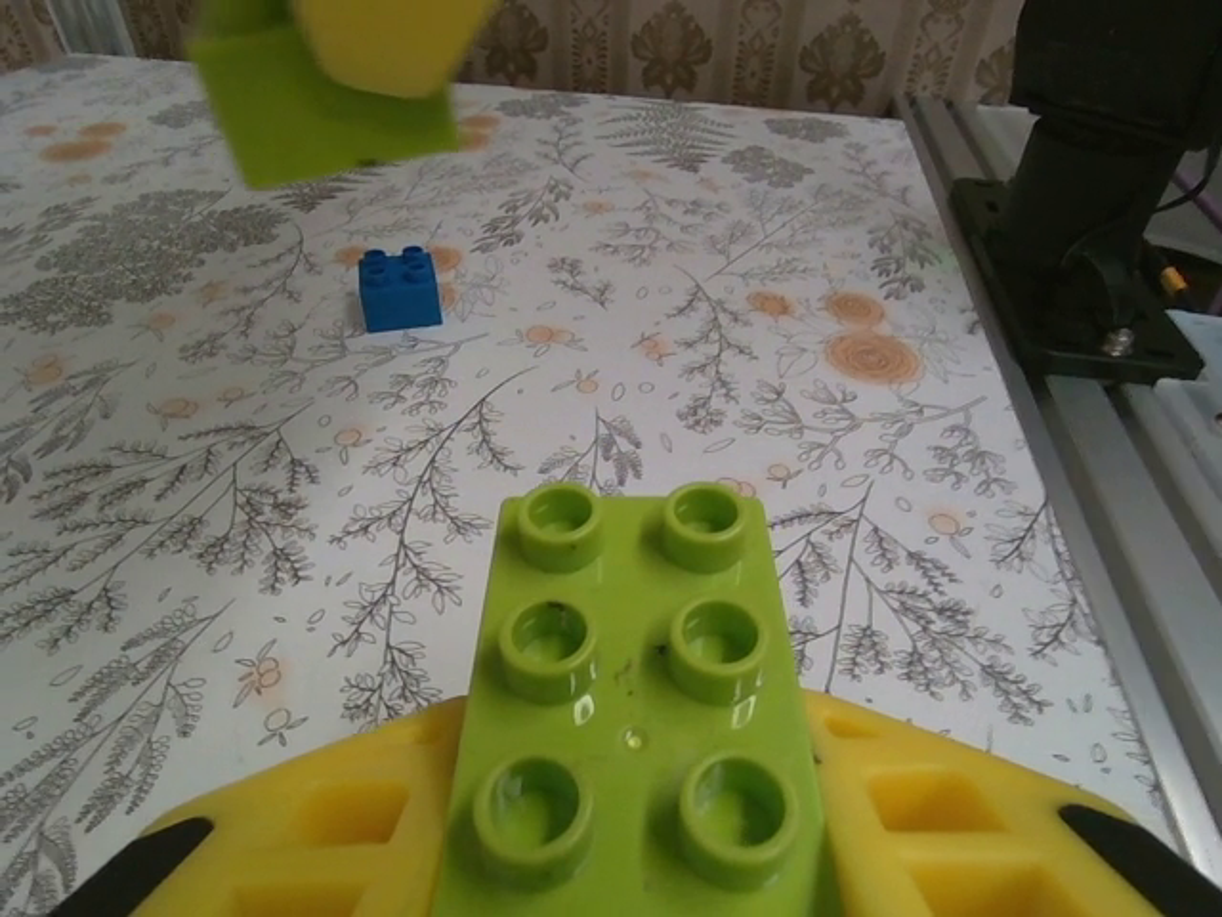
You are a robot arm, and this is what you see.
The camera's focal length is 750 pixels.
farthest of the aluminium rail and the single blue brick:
single blue brick
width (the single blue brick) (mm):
31
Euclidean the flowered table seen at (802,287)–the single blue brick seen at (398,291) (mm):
186
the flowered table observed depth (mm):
355
